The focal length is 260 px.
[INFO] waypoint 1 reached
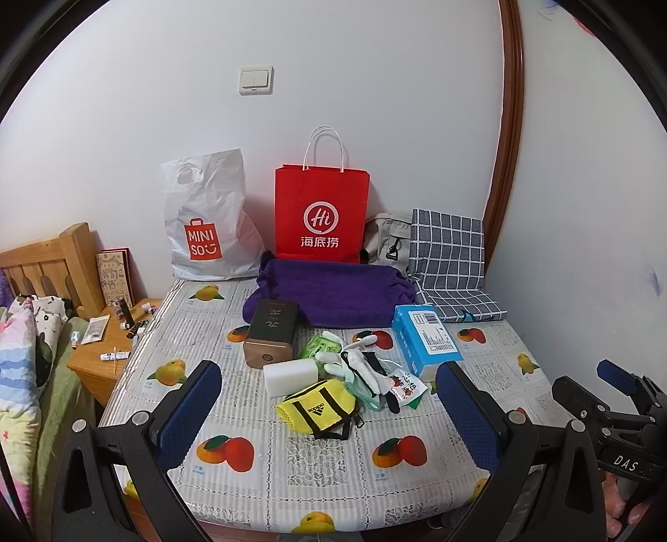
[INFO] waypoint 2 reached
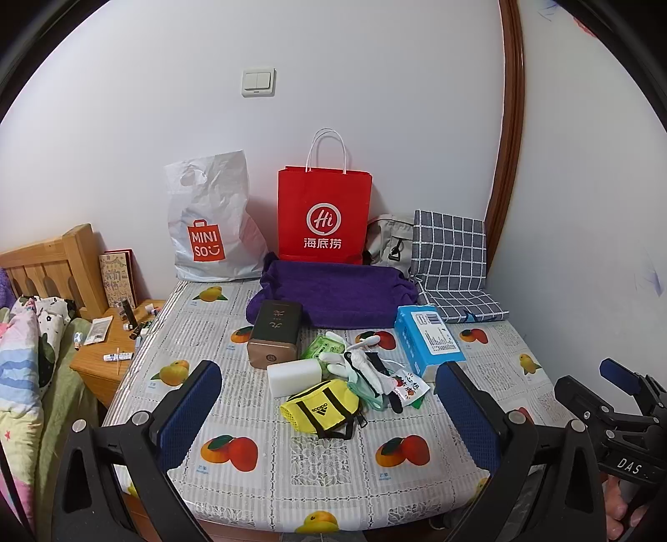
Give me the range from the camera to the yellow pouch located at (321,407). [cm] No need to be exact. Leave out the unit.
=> 35
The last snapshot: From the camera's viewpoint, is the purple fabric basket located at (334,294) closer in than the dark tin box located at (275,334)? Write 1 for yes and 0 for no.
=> 0
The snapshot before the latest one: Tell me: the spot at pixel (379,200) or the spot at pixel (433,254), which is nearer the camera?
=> spot at pixel (433,254)
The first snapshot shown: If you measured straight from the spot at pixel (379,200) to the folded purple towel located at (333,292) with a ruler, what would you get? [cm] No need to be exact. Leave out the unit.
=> 32
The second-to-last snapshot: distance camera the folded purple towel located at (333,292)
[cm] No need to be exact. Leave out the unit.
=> 63
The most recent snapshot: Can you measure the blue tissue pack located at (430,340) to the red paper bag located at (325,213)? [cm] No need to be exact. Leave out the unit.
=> 38
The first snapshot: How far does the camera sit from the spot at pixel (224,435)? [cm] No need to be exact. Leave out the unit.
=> 30
